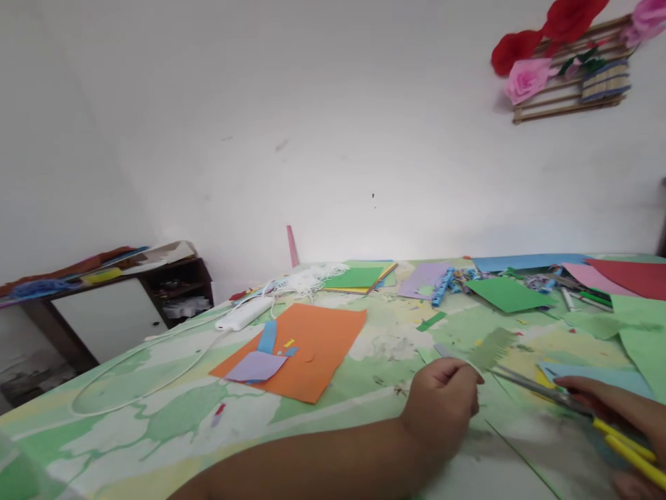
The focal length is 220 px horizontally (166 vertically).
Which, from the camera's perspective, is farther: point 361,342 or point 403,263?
point 403,263

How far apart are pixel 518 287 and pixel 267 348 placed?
1.893 ft

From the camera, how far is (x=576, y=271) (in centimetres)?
48.9

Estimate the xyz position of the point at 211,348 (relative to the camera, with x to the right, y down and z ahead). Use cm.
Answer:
(-24.7, 26.9, 46.7)

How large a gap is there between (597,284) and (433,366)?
533mm

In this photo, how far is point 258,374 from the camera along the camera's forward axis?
36.4 centimetres

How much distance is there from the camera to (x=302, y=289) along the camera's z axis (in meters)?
0.681

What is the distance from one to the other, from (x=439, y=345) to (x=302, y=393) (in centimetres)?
23.3

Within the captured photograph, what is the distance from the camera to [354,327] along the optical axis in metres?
0.449

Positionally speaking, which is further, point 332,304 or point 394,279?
point 394,279

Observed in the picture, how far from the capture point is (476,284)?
0.511m

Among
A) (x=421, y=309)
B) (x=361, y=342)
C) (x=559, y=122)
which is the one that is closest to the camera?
(x=361, y=342)

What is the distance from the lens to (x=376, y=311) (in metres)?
0.495

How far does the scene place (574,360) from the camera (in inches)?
10.74

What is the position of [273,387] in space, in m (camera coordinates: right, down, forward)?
(-0.086, 0.271, 0.328)

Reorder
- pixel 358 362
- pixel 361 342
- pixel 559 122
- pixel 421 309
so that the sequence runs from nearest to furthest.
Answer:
pixel 358 362 < pixel 361 342 < pixel 421 309 < pixel 559 122

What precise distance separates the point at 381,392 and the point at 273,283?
564mm

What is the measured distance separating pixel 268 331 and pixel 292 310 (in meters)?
0.090

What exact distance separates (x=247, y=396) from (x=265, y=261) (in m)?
1.269

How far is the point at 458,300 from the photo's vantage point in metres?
0.483

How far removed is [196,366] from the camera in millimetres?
421

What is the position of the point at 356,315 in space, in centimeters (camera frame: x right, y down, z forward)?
(5.5, 20.0, 49.5)

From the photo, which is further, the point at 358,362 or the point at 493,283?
the point at 493,283
